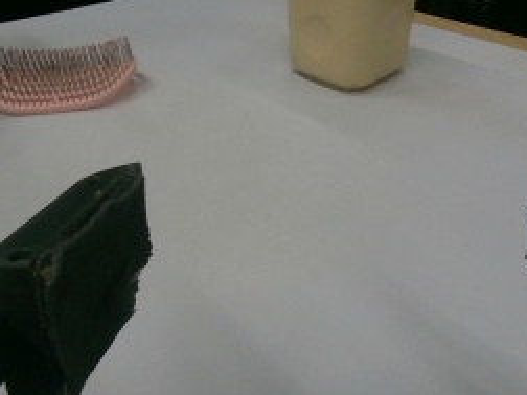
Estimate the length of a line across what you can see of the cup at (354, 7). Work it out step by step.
Physical span: about 9.4 cm
Opposite edges: (289, 7), (413, 7)
Span in the image = 413 - 289 = 124 px
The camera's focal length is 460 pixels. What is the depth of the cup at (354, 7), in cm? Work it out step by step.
Depth = focal length * physical span / span in the image = 460 * 9.4 / 124 = 34.9 cm
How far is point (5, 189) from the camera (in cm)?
26.8
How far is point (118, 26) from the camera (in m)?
0.506
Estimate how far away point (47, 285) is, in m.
0.060
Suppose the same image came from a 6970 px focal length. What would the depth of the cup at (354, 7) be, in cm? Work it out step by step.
Depth = focal length * physical span / span in the image = 6970 * 9.4 / 124 = 528.4 cm
